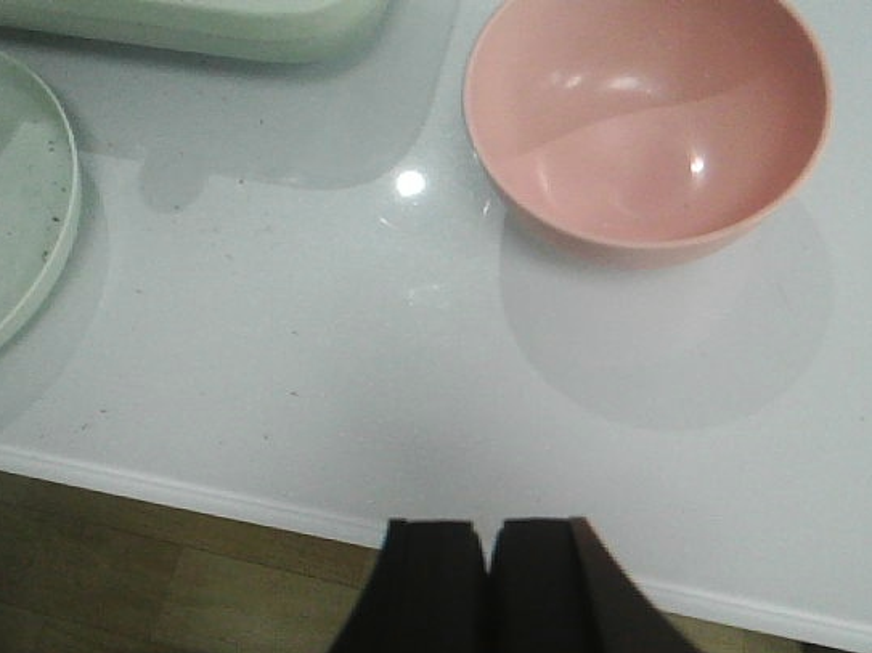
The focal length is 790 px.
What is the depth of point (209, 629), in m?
1.043
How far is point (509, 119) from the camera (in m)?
0.314
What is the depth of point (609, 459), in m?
0.306
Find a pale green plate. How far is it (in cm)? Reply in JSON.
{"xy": [20, 143], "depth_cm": 36.7}
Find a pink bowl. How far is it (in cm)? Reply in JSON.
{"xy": [647, 127], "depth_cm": 34.5}
